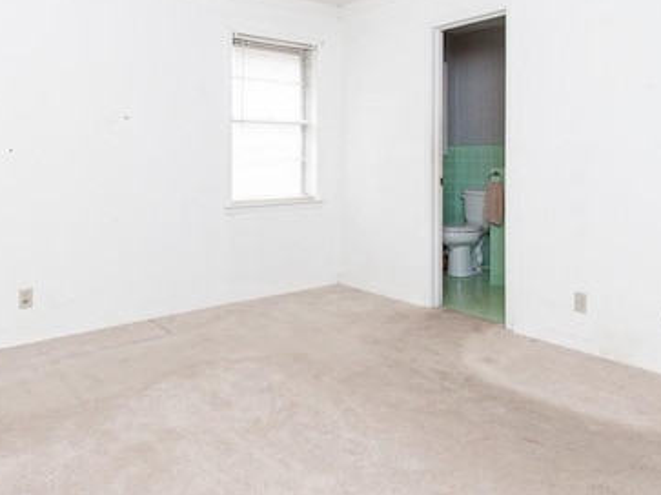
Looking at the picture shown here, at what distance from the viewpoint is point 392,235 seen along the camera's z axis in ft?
14.3

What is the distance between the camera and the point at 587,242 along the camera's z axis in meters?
3.11

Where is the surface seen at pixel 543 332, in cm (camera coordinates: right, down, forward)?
(124, 48, 337)

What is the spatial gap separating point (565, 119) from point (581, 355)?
1291 millimetres

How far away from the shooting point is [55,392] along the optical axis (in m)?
2.69

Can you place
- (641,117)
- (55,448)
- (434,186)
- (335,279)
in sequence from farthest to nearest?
(335,279)
(434,186)
(641,117)
(55,448)

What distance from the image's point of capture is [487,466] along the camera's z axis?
2025 millimetres

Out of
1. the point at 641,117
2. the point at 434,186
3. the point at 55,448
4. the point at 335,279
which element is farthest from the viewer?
the point at 335,279

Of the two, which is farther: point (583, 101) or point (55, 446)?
point (583, 101)

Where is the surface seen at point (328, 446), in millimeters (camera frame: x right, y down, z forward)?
(-5, 723, 2172)

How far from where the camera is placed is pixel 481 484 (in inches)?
75.5

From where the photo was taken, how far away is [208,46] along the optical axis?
3.90 metres

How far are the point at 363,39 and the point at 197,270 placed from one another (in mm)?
2184

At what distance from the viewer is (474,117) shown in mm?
5287

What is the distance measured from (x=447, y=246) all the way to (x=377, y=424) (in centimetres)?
296

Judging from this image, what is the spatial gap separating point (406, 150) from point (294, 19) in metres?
1.35

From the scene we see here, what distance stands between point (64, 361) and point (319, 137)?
2.48 metres

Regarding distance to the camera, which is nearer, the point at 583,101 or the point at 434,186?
the point at 583,101

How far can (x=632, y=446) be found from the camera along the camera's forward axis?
2.15 meters

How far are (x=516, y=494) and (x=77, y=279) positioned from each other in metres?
2.76

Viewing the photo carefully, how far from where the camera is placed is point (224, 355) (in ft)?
10.4

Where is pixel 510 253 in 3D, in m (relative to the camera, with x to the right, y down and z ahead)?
(1.10, 0.03, 3.50)

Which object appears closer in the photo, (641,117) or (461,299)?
(641,117)
